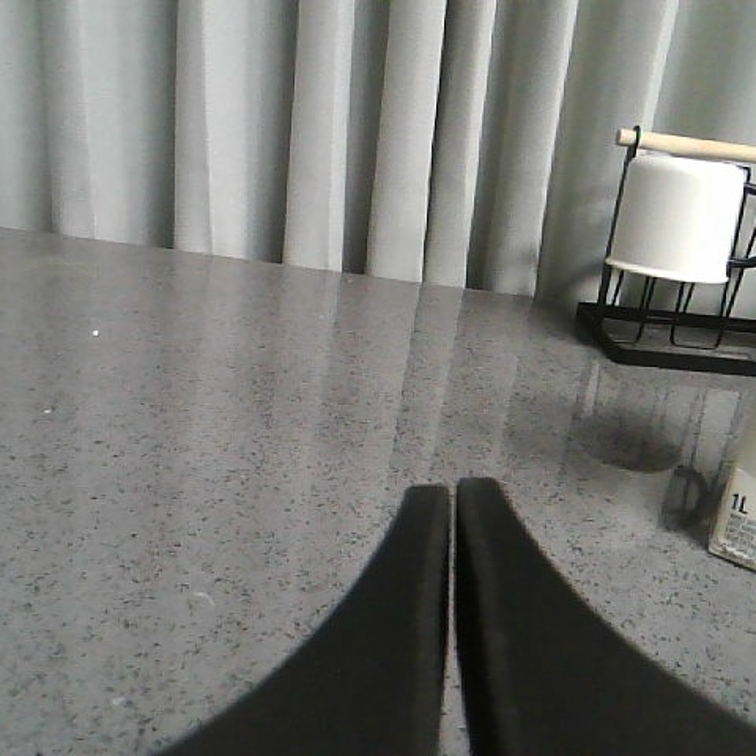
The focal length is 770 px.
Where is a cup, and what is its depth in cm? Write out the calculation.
Position in the image: (678, 213)
Edges: (687, 281), (709, 162)
Size in the image = sqrt((709 - 687)^2 + (281 - 162)^2) = 121 px
Physical size: about 8.9 cm
Depth = focal length * physical size / size in the image = 770 * 8.9 / 121 = 56.6 cm
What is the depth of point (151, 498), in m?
0.347
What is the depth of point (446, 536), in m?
0.101
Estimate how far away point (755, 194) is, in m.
0.596
